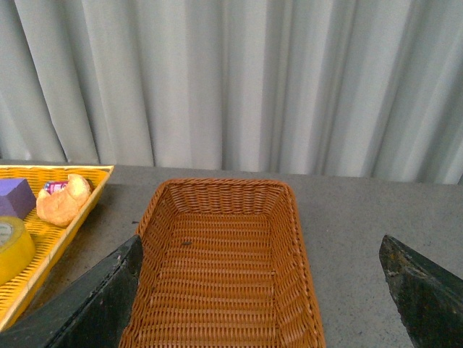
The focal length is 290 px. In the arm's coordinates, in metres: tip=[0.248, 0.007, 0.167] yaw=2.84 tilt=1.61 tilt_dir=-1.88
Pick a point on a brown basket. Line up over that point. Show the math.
Brown basket: pixel (300, 240)
Where the gripper would land: below the picture
Offset right in the picture ≈ 0.085 m
Offset up in the picture ≈ 0.240 m
Picture right, in the arm's axes = (cos(yaw), sin(yaw)) = (cos(2.84), sin(2.84)) = (-0.955, 0.297)
Picture up, in the arm's axes = (-sin(yaw), cos(yaw)) = (-0.297, -0.955)
Move = offset right * picture right + offset up * picture up = 0.085 * (-0.955, 0.297) + 0.240 * (-0.297, -0.955) = (-0.152, -0.204) m
Goal = tip + move = (0.248, 0.007) + (-0.152, -0.204) = (0.096, -0.197) m
Distance to move = sqrt((-0.152)^2 + (-0.204)^2) = 0.254 m
Lined up before the move (within 0.02 m)? 0.254 >= 0.02, so no
